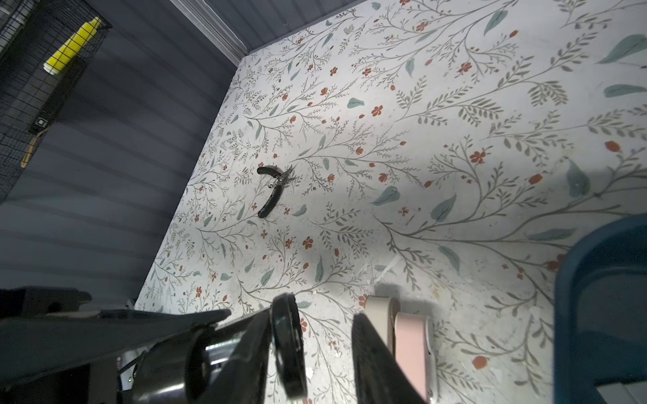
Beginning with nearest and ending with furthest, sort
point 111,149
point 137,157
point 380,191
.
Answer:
1. point 380,191
2. point 111,149
3. point 137,157

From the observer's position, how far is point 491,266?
0.639ft

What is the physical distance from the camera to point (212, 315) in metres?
0.107

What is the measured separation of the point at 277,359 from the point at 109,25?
0.574 meters

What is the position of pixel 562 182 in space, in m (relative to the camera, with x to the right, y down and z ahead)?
(0.207, -0.011, 0.186)

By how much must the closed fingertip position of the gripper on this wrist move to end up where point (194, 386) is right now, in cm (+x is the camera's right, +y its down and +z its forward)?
(-4.1, 1.4, -1.3)

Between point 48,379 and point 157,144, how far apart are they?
605mm

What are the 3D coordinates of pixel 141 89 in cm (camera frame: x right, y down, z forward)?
(-41.8, -24.7, 55.9)

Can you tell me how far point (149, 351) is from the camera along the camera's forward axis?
0.093 m

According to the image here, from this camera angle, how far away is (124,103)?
537mm

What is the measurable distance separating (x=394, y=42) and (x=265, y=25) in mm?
428

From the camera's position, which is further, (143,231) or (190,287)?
(143,231)

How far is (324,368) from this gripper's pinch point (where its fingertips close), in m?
0.197

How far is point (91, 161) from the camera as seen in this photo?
505 millimetres

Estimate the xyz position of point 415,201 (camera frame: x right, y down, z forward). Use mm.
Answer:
(115, 5, 250)

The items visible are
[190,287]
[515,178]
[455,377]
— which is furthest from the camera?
[190,287]

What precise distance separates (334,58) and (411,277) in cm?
37.7

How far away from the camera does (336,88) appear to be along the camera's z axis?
39.1cm

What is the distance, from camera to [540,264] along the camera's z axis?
17.8 centimetres

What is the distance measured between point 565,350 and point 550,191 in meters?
0.126

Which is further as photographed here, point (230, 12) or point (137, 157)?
point (230, 12)

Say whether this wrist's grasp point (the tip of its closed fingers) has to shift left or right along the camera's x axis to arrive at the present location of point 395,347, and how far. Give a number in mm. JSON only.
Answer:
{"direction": "right", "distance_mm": 72}

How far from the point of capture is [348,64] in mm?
394

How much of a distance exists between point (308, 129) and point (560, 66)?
30.3 centimetres

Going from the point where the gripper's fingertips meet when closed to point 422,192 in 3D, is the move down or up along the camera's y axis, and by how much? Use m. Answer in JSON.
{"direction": "up", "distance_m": 0.054}

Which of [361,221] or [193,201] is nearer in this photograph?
[361,221]

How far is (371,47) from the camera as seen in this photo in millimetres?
373
